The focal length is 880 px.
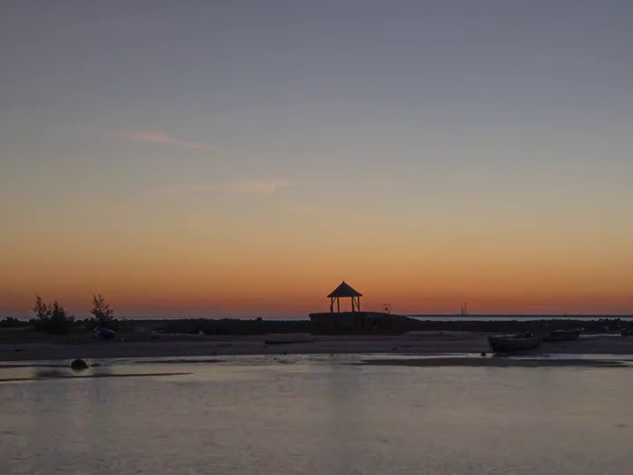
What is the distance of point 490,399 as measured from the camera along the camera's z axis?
2247 cm

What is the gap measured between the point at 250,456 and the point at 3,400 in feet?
37.1

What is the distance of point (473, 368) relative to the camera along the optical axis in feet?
112

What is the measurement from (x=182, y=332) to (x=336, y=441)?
6066cm

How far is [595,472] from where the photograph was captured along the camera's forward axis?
12787 millimetres

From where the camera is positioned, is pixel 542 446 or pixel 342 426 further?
pixel 342 426

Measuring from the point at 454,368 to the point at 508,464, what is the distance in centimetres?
2059

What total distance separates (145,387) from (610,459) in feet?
55.1

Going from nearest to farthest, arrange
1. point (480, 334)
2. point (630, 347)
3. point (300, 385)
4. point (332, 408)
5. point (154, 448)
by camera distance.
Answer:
point (154, 448) → point (332, 408) → point (300, 385) → point (630, 347) → point (480, 334)

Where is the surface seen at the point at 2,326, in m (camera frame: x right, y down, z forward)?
(-27.17, 7.78, 80.58)

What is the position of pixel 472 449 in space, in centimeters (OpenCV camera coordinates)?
(270, 367, 1506)

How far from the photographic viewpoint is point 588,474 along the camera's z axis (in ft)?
41.6

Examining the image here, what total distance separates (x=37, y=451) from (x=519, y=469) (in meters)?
8.40

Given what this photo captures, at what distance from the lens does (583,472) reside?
12823 mm

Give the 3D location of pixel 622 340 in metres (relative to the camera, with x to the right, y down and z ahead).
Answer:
(21.18, 7.18, 59.01)

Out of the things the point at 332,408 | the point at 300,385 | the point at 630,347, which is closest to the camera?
the point at 332,408

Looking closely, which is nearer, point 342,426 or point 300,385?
point 342,426

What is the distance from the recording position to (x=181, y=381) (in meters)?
29.4

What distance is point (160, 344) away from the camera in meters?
55.4

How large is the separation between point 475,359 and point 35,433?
25718 millimetres

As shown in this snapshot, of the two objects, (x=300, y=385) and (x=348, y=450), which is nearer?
(x=348, y=450)

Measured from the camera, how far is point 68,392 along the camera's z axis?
26147 millimetres

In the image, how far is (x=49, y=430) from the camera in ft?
60.8
